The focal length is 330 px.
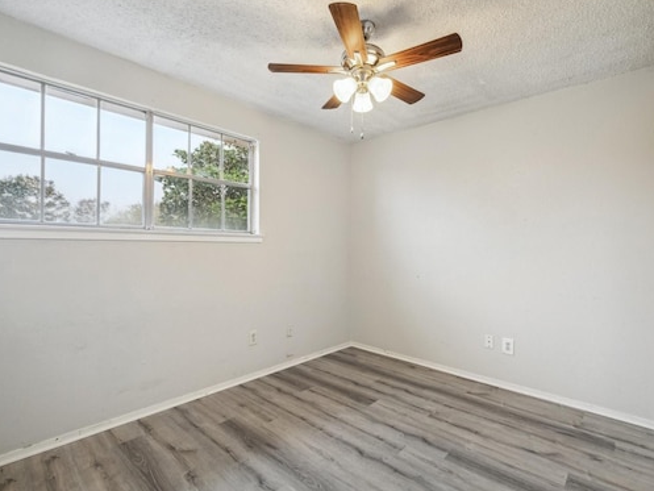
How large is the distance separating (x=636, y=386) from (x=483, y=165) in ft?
6.64

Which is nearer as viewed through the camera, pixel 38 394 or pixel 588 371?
pixel 38 394

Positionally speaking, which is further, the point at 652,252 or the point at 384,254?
the point at 384,254

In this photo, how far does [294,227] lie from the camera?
3453mm

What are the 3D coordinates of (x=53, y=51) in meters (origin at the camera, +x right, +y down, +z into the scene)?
(-1.69, -1.19, 2.03)

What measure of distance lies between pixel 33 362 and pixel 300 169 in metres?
2.62

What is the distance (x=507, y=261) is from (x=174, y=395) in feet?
9.80

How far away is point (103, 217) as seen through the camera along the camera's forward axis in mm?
2263

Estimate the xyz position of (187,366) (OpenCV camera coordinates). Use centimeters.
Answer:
(-112, 97, 263)

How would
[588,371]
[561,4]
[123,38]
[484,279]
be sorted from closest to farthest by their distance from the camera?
[561,4] < [123,38] < [588,371] < [484,279]

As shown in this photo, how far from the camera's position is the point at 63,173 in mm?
2102

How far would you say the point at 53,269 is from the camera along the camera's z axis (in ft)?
6.63

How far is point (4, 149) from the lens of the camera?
1.91 meters

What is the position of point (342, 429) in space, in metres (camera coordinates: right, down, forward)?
(0.11, 1.26, 2.23)

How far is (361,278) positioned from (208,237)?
6.31 feet

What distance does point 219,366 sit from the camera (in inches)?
111

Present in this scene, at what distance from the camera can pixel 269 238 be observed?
10.5ft

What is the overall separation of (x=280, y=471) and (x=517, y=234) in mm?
2551

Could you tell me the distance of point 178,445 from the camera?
205 cm

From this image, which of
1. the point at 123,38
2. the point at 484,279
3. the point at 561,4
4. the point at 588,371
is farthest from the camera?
the point at 484,279

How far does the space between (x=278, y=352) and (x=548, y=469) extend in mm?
2282

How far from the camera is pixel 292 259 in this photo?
11.3 feet

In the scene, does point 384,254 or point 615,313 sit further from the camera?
point 384,254
